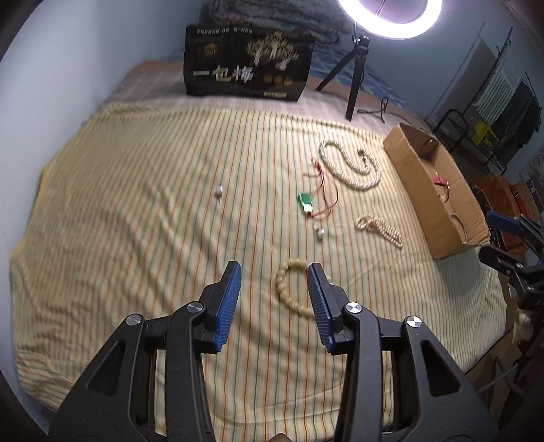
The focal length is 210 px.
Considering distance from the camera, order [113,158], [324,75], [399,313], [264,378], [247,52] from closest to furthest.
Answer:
[264,378], [399,313], [113,158], [247,52], [324,75]

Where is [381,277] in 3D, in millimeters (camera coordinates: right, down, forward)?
(131, 75, 219)

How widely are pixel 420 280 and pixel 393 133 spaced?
269mm

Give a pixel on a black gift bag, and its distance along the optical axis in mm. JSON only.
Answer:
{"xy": [247, 65], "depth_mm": 312}

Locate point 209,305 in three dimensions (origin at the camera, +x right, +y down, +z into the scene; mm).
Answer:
(-26, 38, 79)

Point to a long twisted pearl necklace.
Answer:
(352, 163)

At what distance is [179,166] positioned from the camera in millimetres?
239

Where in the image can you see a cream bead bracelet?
(289, 289)

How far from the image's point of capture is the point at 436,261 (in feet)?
0.815

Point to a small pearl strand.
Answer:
[379, 230]

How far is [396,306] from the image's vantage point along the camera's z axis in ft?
0.662

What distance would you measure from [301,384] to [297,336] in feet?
0.166

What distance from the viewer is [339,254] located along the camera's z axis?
0.225 meters

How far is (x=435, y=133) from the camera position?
4.991ft

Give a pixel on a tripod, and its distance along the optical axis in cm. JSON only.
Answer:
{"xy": [357, 65], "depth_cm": 33.7}

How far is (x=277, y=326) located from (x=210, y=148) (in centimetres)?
23.2

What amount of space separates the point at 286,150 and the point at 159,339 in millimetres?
282

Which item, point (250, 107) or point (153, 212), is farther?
point (250, 107)

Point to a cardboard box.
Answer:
(439,190)

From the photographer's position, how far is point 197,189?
0.230m

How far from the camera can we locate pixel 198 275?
182mm

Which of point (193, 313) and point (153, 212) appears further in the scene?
point (153, 212)

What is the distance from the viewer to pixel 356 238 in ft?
0.788
